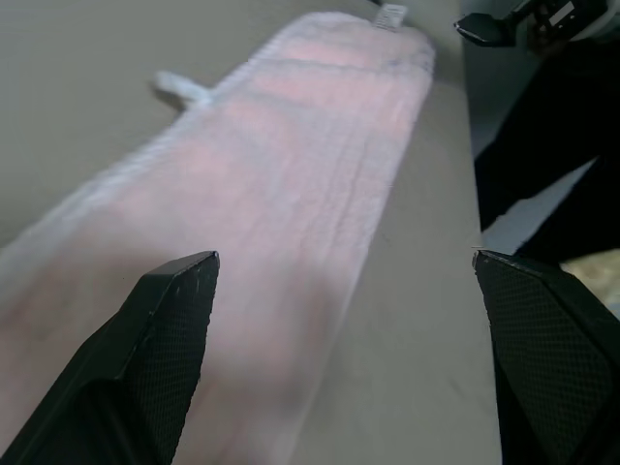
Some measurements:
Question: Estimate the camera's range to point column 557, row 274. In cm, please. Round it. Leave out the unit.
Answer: 8

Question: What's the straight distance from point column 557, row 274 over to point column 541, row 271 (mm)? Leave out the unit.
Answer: 3

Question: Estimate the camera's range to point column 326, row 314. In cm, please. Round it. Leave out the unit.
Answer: 17

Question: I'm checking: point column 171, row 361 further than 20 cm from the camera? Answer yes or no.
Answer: no

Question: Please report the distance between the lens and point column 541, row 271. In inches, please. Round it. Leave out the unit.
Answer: 3

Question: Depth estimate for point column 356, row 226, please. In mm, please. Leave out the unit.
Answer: 201

